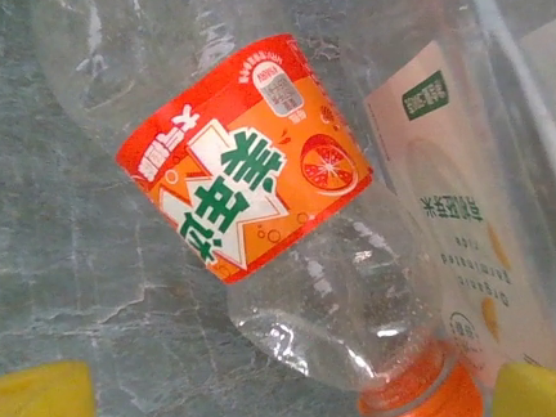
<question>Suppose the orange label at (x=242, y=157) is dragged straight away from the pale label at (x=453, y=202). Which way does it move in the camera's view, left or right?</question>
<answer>left</answer>
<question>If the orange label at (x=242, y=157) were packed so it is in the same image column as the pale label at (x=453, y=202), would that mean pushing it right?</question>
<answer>yes</answer>
